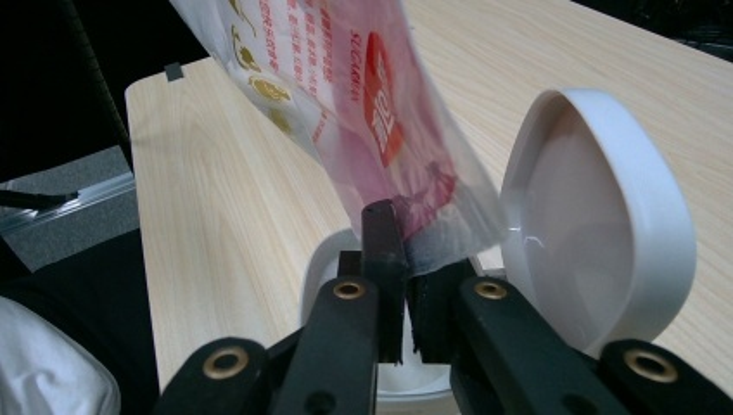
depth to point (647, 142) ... 3 inches
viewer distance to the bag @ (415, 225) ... 4 inches
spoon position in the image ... can't see any spoon
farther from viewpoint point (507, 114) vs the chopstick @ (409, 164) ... not in frame
